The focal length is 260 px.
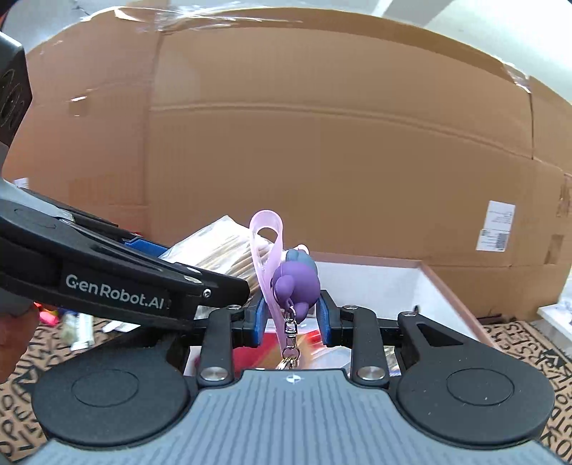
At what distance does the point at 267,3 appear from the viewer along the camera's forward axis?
0.296 metres

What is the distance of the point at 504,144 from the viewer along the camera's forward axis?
33.2 centimetres

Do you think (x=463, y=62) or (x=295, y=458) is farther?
(x=463, y=62)

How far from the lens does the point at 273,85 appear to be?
328mm

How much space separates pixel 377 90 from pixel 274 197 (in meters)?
0.213

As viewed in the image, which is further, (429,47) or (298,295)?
(429,47)

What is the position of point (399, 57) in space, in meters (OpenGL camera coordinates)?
(0.154, 0.254, -0.309)

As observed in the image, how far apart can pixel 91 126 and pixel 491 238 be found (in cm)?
73.5

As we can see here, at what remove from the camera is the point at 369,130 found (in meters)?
0.341

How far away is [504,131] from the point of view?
1.070 feet

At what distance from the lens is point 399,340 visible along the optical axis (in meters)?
0.087

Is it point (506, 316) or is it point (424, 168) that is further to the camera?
point (506, 316)

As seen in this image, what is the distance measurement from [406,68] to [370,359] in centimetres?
39.6

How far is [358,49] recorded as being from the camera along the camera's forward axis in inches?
12.19

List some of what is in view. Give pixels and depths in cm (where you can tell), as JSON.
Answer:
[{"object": "swab bag", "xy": [225, 250]}, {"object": "lilac strap", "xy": [266, 243]}, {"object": "metal clasp", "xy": [290, 336], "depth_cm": 11.6}, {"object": "patterned mat", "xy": [528, 343]}, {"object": "purple figure keychain", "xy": [294, 282], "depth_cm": 12.0}]

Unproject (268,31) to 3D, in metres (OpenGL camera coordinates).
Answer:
(-0.036, 0.288, -0.306)

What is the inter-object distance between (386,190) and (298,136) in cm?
14.6

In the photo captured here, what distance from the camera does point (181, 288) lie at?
8.5cm
